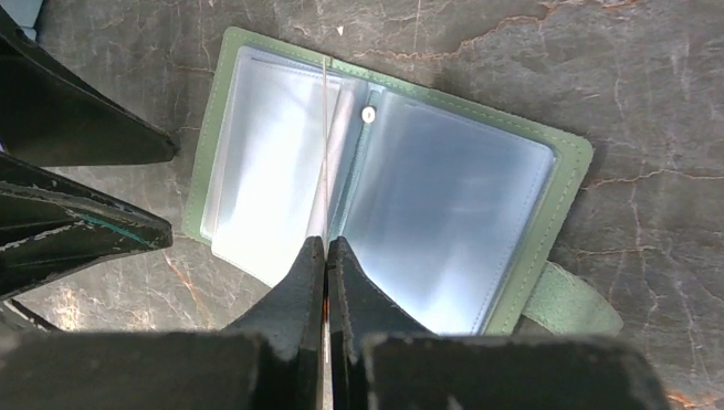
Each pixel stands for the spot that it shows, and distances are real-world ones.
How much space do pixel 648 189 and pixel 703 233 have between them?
19mm

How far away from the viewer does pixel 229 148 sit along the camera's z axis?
212 mm

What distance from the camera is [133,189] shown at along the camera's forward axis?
0.861 feet

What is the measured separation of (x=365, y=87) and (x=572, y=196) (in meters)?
0.084

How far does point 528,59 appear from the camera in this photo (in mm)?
162

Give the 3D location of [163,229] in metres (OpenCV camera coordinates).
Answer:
(-0.082, 0.010, 0.193)

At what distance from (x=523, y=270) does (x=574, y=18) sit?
0.280ft

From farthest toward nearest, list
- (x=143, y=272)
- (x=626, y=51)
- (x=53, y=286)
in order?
(x=53, y=286), (x=143, y=272), (x=626, y=51)

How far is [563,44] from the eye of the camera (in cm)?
15.6

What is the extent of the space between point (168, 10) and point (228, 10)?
0.040m

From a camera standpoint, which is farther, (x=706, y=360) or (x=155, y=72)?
(x=155, y=72)

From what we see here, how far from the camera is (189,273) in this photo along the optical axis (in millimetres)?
251

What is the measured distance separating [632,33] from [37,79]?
224 mm

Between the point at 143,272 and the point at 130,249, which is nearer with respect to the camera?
the point at 130,249

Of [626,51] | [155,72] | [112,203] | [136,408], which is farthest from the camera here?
[155,72]

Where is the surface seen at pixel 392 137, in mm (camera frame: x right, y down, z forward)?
(11, -26, 182)

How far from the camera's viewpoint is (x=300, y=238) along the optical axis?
7.91 inches

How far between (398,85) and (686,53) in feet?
0.296

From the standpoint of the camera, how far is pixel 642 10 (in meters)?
0.146

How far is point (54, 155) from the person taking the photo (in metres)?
0.219

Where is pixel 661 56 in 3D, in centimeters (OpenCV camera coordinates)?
(8.9, -4.4, 14.6)

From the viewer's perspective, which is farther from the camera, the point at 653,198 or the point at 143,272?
the point at 143,272

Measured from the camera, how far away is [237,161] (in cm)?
21.1
